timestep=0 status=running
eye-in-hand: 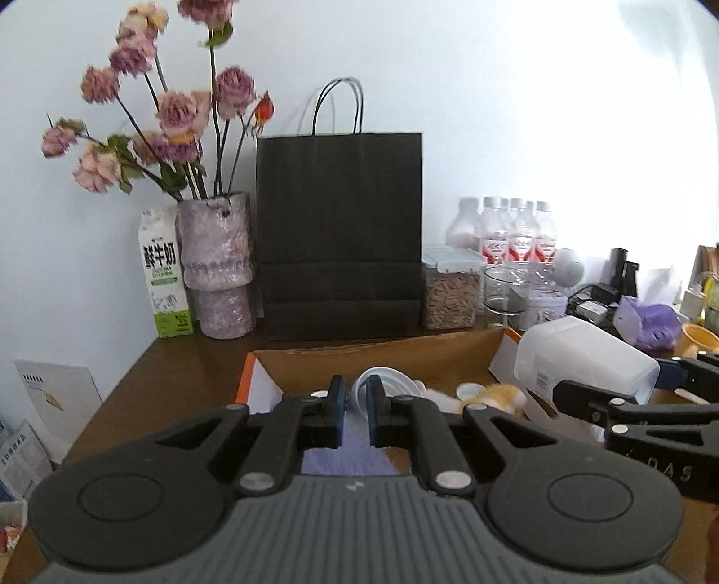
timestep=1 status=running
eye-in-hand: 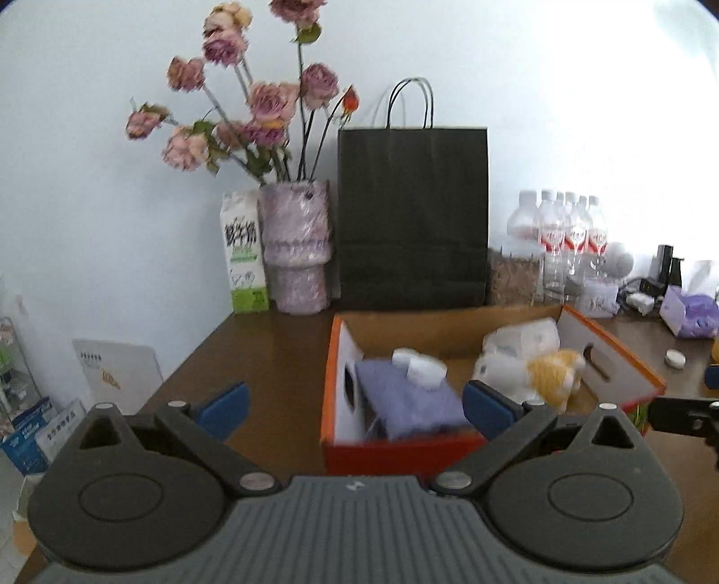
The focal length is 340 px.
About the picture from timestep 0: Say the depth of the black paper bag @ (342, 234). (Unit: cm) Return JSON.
{"result_cm": 50.4}
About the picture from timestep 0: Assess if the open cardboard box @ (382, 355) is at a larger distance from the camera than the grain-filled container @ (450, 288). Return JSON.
{"result": false}
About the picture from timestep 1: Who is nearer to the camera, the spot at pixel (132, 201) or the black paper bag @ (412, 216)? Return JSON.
{"result": "black paper bag @ (412, 216)"}
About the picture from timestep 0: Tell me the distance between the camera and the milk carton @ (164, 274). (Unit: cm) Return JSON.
{"result_cm": 51.7}
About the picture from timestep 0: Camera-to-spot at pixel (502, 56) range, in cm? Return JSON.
{"result_cm": 48.8}
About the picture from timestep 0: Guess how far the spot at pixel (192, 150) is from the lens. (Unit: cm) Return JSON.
{"result_cm": 37.6}
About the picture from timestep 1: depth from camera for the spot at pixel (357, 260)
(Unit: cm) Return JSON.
{"result_cm": 57.5}
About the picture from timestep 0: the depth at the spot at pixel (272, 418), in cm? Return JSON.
{"result_cm": 8.7}
